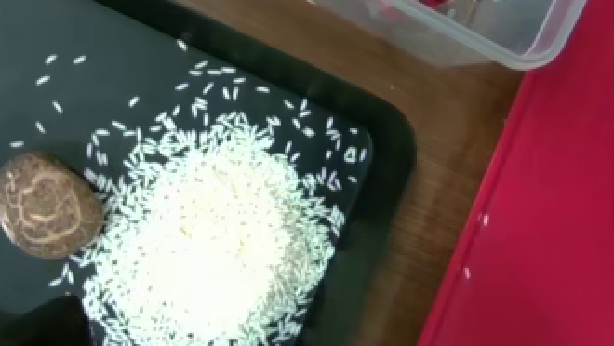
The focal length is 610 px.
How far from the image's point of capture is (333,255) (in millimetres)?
325

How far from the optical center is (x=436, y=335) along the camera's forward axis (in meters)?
0.338

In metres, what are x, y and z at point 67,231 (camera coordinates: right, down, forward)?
(-0.102, 0.025, 0.282)

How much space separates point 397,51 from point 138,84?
5.34 inches

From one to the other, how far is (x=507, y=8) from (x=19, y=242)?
25.7 cm

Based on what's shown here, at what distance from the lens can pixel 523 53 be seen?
0.798 ft

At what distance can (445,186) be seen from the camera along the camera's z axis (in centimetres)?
33.7

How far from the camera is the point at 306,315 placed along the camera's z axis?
1.066 feet

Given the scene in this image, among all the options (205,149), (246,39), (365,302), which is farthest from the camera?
(365,302)

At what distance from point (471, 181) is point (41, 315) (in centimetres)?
28.1

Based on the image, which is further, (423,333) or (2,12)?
(423,333)

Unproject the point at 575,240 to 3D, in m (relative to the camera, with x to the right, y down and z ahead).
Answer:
(0.162, 0.041, 0.350)

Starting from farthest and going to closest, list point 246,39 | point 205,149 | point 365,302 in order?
1. point 365,302
2. point 205,149
3. point 246,39

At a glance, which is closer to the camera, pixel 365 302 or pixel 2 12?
pixel 2 12

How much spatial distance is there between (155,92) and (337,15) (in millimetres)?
102

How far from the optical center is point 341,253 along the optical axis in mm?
326

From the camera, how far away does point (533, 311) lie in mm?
347

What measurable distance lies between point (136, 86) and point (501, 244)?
0.706ft

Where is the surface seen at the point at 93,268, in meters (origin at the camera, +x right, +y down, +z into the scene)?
(-0.099, 0.044, 0.306)

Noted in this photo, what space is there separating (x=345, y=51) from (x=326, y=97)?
3.1cm

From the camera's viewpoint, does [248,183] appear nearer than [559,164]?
Yes

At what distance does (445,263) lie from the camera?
34.0 centimetres

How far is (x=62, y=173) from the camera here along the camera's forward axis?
280 mm
